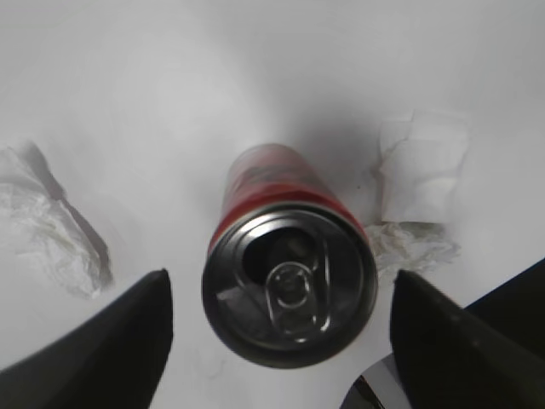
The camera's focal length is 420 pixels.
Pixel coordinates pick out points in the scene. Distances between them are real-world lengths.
Query: How far is the spot at pixel <285, 96> from the spot at pixel <281, 224>? Roughly is fine. Tell me briefly.
Result: About 15 cm, straight-line.
Query: Looking at this photo, what's the depth of the spot at pixel <115, 297>? Roughly is fine. Tell me briefly.
Result: Depth: 28 cm.
Query: is the spot at pixel <501, 305> nearer to camera compared to the spot at pixel <281, 224>
Result: no
Query: Need depth of the spot at pixel <350, 192> from the camera. Roughly is fine. Tell me briefly.
Result: Somewhere near 27 cm.
Query: How far does the camera sit from the spot at pixel <285, 96>? Roughly is fine. Tell me briefly.
Result: Its depth is about 26 cm.
Query: Could you work out the distance between the spot at pixel <116, 228> and the spot at pixel <350, 192>? Roughly is fine. Tell me briefly.
Result: Looks like 15 cm.
Query: Could you estimate how far the spot at pixel <116, 228> is from the camera? Roughly is fine. Tell me briefly.
Result: Somewhere near 27 cm.
Query: Camera distance of the spot at pixel <172, 390>? Roughly is fine. Tell me briefly.
Result: 29 cm from the camera.
